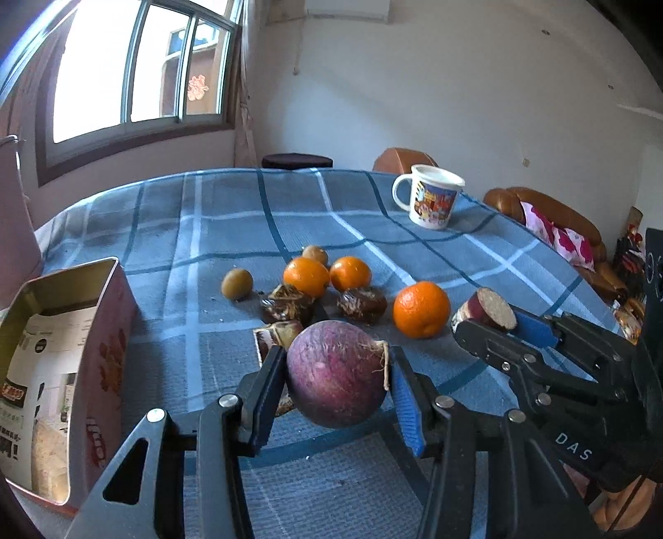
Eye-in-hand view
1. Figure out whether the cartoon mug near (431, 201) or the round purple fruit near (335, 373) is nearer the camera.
the round purple fruit
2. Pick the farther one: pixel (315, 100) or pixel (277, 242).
pixel (315, 100)
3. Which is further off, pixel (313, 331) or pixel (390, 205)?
pixel (390, 205)
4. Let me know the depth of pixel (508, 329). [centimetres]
11.7 centimeters
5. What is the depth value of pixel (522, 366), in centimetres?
9.0 centimeters
